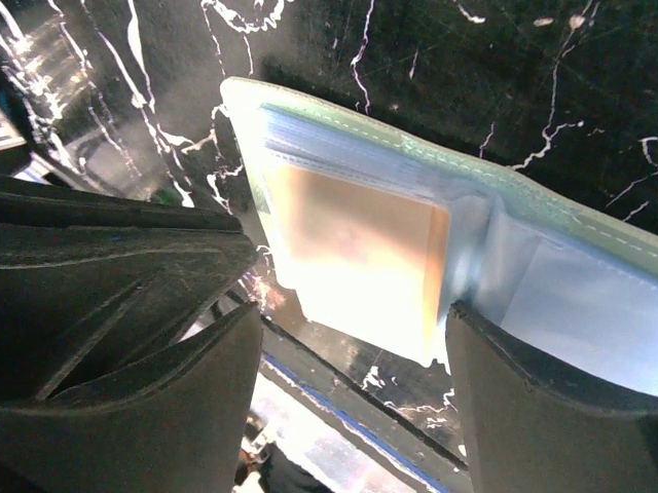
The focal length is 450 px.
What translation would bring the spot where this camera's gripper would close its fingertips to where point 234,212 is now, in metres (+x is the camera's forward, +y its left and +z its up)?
(0.061, 0.051, 0.037)

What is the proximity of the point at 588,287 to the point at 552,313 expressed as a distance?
1.5 centimetres

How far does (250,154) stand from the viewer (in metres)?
0.15

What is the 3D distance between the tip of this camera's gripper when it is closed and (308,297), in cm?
4.9

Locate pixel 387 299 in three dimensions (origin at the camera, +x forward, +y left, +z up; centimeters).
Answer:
(15.7, -2.1, -1.9)

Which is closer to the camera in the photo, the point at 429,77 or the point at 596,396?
the point at 596,396

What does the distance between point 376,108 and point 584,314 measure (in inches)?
2.82

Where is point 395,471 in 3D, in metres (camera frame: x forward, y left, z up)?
(0.371, -0.056, -0.191)

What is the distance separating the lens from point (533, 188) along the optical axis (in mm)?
95

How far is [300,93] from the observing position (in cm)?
12.4

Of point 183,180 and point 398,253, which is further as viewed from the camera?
point 183,180

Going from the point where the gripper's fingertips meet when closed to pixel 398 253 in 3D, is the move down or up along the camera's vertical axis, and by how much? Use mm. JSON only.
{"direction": "up", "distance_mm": 19}

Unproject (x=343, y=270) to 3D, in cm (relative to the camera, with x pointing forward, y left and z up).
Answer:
(16.1, -0.6, -0.9)

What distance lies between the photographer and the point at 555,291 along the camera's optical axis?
10.4 centimetres

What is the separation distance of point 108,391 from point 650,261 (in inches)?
4.12

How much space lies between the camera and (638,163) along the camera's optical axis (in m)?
0.08

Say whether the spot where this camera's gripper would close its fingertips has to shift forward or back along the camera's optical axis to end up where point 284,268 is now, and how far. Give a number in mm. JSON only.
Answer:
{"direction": "forward", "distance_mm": 44}

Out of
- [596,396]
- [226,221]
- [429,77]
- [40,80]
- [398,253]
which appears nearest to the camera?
[596,396]

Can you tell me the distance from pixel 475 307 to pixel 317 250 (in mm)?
60

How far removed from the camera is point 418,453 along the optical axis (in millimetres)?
308

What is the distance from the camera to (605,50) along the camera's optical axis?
0.07 m

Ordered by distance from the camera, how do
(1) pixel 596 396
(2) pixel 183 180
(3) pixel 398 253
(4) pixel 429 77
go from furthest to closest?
(2) pixel 183 180 → (3) pixel 398 253 → (4) pixel 429 77 → (1) pixel 596 396

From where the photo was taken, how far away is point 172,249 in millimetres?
136

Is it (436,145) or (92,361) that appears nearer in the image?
(436,145)

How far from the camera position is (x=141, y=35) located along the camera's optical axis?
0.16 metres

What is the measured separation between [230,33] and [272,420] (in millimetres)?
545
